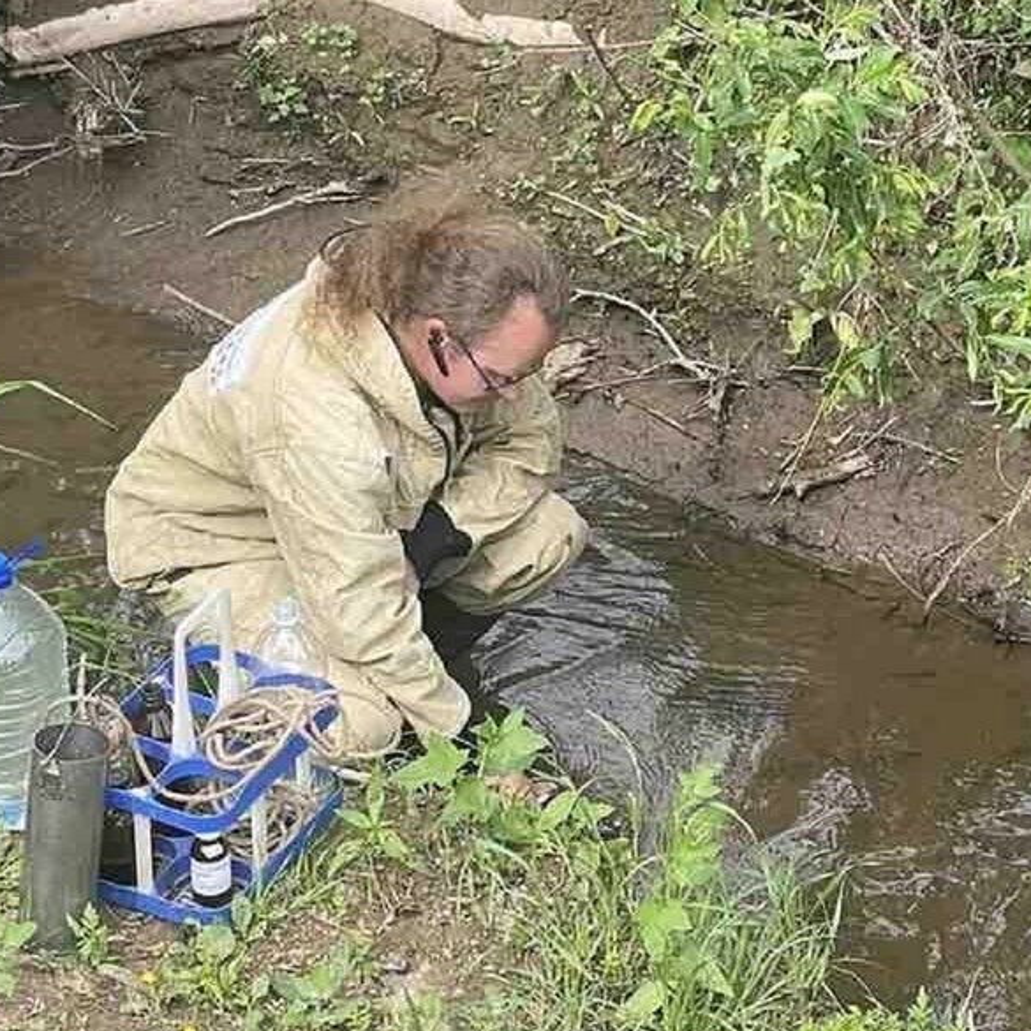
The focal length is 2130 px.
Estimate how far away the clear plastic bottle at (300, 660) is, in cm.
400.0
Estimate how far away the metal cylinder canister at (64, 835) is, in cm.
333.4
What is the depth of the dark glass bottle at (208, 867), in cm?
353.9
